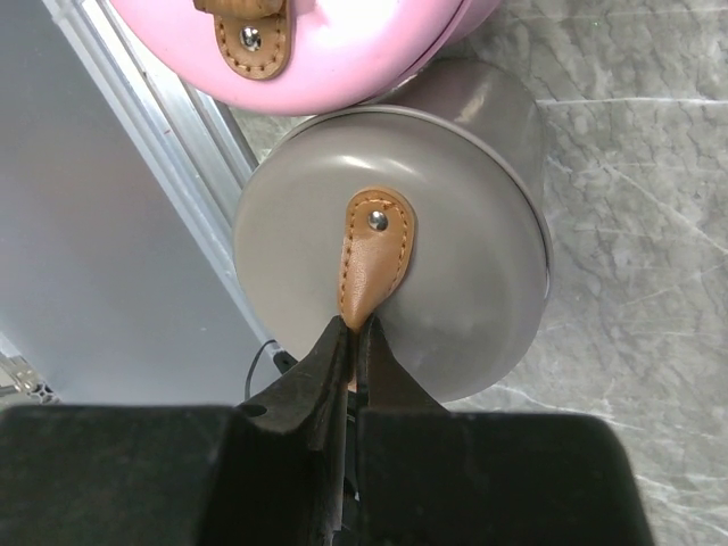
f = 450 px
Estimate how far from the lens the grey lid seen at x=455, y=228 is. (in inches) about 4.8 in
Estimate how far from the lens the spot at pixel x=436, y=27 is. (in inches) about 4.1 in
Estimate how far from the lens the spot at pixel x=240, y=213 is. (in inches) about 5.6 in
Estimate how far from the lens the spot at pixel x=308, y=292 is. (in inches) about 5.8 in
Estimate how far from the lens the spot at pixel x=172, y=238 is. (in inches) about 15.3 in
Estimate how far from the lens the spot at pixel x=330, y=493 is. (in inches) about 2.8 in
